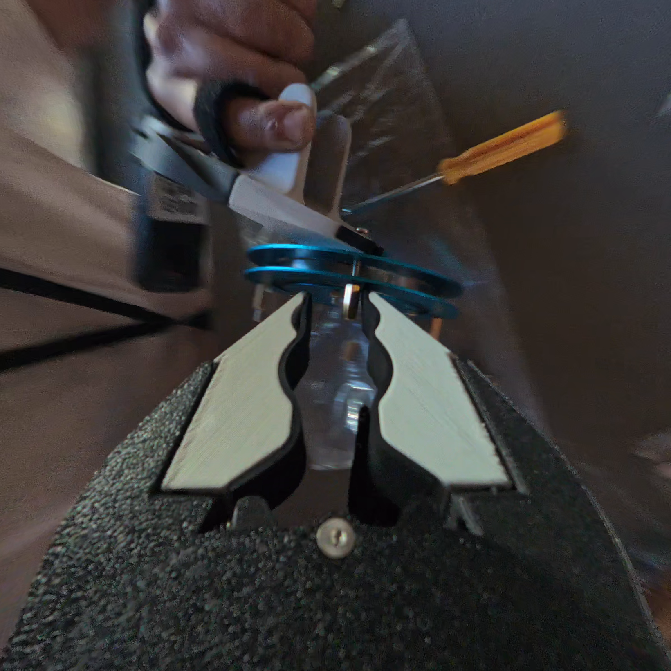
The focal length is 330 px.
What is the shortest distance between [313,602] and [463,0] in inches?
13.21

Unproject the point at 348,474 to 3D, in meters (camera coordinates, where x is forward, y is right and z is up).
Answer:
(0.261, 0.011, -0.108)

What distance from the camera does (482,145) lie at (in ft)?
0.680

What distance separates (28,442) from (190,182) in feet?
0.747

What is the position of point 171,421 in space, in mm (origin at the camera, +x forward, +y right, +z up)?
(77, -37, -19)

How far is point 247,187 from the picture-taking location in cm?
14.6

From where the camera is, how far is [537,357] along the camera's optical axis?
0.210m

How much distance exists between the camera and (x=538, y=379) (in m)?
0.210

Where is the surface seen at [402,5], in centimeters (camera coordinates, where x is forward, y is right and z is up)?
(23.8, 5.1, 24.7)

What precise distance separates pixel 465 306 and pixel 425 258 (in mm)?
45

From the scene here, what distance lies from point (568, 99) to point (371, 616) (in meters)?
0.279

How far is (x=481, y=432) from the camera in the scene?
73mm

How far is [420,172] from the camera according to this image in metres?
0.235

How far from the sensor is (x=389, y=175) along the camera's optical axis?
24.5 centimetres

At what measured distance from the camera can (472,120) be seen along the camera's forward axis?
0.221m

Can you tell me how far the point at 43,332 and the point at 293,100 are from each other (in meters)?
0.250

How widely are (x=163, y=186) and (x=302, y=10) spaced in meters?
0.130

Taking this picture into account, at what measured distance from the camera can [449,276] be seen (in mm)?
229
